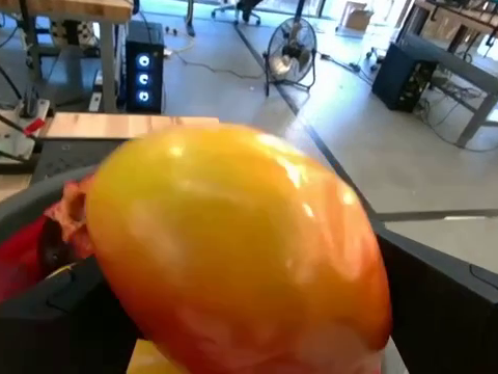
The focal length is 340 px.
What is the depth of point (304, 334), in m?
0.068
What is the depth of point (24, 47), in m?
2.623
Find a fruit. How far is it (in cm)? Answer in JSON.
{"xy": [239, 255], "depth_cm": 6.5}
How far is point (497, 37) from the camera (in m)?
2.387
